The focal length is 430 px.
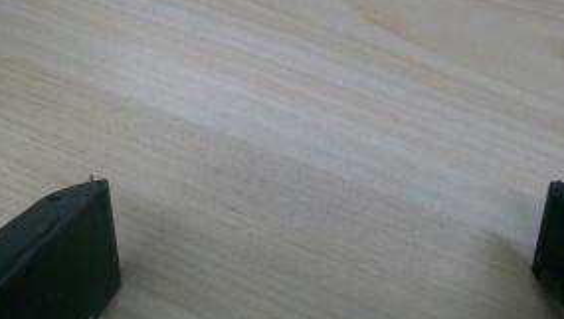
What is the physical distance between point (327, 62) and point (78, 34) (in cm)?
7.7

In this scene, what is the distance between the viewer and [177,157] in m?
0.113

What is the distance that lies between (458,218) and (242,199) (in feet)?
0.173

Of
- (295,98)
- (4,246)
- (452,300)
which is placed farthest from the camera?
(295,98)

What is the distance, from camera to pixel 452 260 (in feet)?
0.323

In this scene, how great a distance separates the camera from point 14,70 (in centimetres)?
12.7

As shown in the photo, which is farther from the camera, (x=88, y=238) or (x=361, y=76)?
(x=361, y=76)

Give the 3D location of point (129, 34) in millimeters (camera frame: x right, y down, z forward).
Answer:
(-47, -38, 133)

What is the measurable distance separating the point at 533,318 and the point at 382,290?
1.29 inches

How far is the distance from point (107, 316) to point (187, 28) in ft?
0.279

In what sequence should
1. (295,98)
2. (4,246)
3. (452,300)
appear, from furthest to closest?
(295,98)
(452,300)
(4,246)

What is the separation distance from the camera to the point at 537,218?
0.336 ft

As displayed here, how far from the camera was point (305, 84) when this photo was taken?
0.123 meters

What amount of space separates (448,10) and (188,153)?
9.1cm

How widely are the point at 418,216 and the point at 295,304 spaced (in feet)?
0.118

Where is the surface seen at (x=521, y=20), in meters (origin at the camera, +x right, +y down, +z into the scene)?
(0.074, -0.043, 0.132)

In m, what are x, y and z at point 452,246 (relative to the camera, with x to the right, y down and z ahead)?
(0.040, 0.020, 0.100)

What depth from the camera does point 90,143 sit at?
115mm

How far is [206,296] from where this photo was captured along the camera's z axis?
0.096 metres

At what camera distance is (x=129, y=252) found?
0.101m

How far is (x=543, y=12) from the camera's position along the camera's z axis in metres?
0.134

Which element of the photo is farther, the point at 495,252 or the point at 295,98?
the point at 295,98
